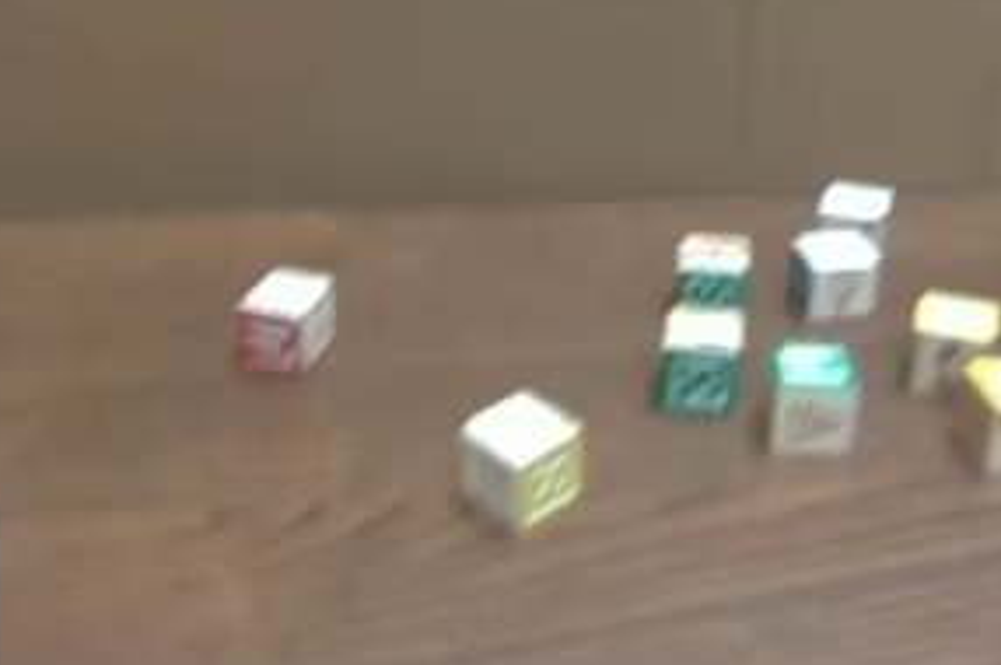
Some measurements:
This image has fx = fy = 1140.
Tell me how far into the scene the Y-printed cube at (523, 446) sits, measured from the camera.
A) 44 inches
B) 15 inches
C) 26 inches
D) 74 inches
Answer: B)
